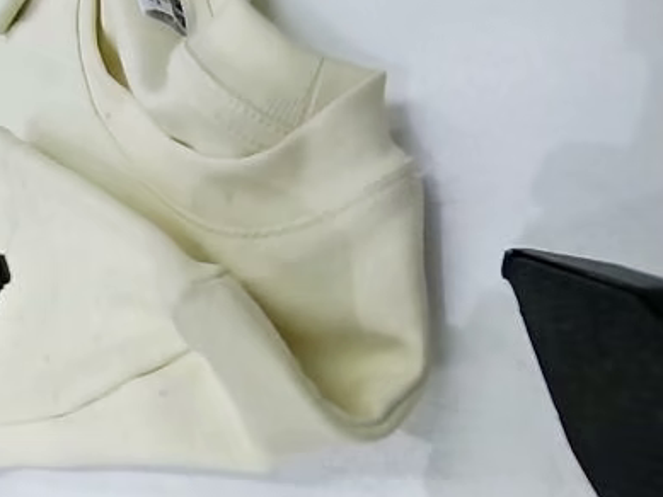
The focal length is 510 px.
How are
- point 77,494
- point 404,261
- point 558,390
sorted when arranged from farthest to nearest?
1. point 77,494
2. point 404,261
3. point 558,390

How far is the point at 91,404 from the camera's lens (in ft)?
0.554

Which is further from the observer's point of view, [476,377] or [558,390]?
[476,377]

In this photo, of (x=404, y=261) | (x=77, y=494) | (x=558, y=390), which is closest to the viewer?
(x=558, y=390)

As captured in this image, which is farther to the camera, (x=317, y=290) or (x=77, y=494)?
(x=77, y=494)

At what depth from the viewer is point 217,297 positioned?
10.9cm

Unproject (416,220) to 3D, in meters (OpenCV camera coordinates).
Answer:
(0.019, -0.006, 0.117)

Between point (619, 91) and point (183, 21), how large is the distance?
123 millimetres

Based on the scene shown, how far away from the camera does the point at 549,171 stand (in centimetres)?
11.9

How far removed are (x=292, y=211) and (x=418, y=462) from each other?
0.220ft

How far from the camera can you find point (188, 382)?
0.482 ft

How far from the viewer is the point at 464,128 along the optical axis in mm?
128

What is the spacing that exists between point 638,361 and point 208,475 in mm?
126

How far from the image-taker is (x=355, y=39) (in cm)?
14.5

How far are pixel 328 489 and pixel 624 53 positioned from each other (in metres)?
0.123

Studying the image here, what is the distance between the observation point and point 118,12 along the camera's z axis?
15.9 centimetres

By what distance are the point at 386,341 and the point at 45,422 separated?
136 mm

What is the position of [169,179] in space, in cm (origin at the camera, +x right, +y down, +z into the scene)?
(-4.6, -2.0, 14.3)

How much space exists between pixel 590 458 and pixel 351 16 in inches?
4.83

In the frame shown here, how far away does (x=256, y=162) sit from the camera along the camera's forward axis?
12.6cm

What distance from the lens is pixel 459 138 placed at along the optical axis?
5.03 inches

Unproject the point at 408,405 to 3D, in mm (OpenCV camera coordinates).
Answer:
(18, 37, 121)
